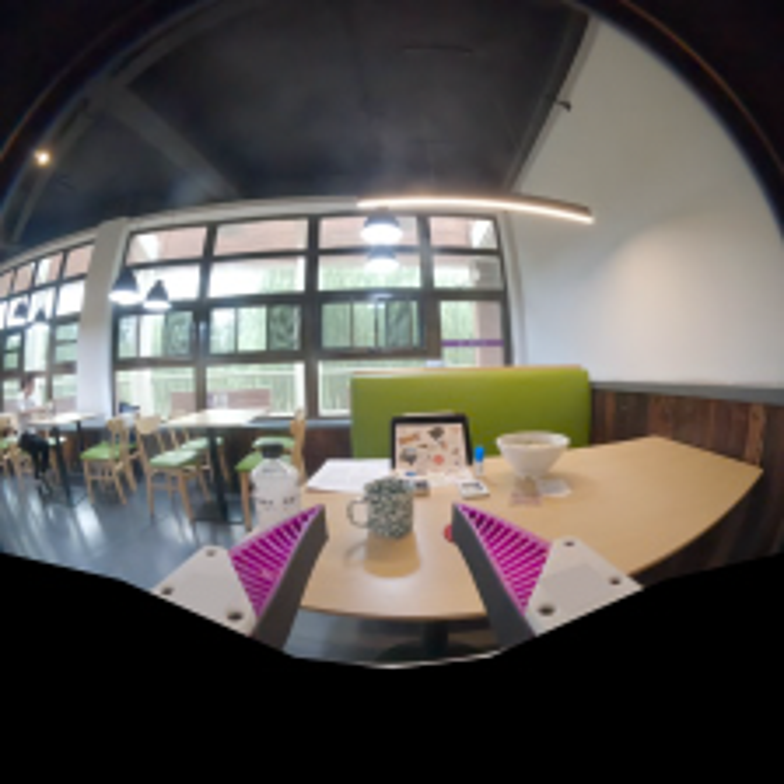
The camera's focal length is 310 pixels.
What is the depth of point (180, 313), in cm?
264.2
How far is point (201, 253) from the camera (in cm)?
260.7
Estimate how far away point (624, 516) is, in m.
0.421
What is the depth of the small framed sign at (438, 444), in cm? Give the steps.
Actual span ≈ 23.4 cm
Edges: (393, 444), (470, 444)
Span in pixels = 470 - 393 = 77 px
Distance from the camera = focal length × actual span / span in pixels = 310 × 23.4 / 77 = 94.2 cm
